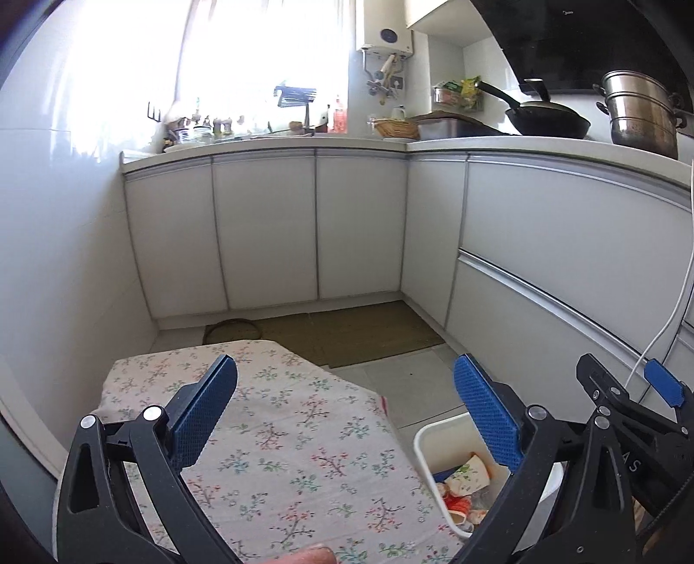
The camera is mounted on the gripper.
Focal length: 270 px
Depth comparison between the surface at x=390, y=86 and the surface at x=427, y=375: which is farther?
1. the surface at x=427, y=375
2. the surface at x=390, y=86
2
Determine the distance from the surface at x=306, y=439 to the surface at x=390, y=86.
1. 182.6 cm
2. 126.4 cm
1
how far is the surface at x=370, y=172 from the surface at x=136, y=325 in real life
1. 374.0 cm
2. 673.7 cm
3. 115.3 cm
4. 207.7 cm
3
Which one is closer to the lens, the surface at x=360, y=441 or the surface at x=136, y=325, in this image?
1. the surface at x=360, y=441
2. the surface at x=136, y=325
1
